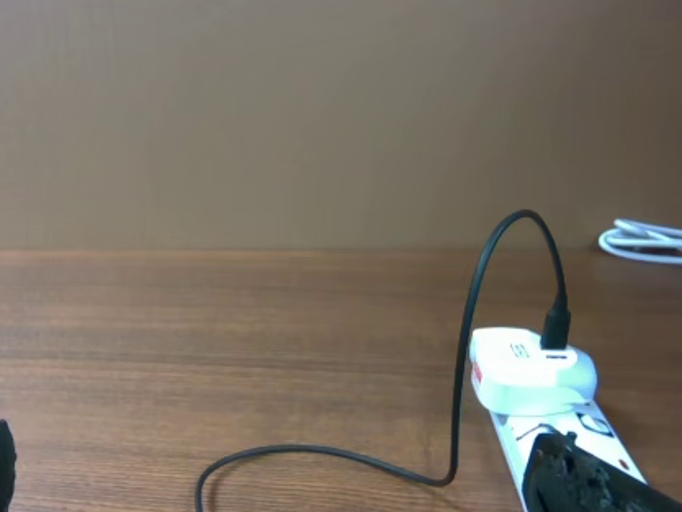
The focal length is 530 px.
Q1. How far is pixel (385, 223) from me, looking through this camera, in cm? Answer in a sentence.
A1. Relative to the camera, pixel (385, 223) sits at a depth of 63.6 cm.

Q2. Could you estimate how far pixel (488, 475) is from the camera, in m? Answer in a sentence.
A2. The distance from the camera to pixel (488, 475) is 0.334 m.

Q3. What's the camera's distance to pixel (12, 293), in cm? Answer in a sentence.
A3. In camera coordinates, pixel (12, 293) has a depth of 52.8 cm.

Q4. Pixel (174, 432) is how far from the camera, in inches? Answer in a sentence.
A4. Pixel (174, 432) appears at a camera distance of 13.9 in.

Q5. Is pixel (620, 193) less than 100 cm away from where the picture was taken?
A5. Yes

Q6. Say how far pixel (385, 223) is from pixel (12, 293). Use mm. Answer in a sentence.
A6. The segment joining pixel (385, 223) and pixel (12, 293) has a length of 424 mm.

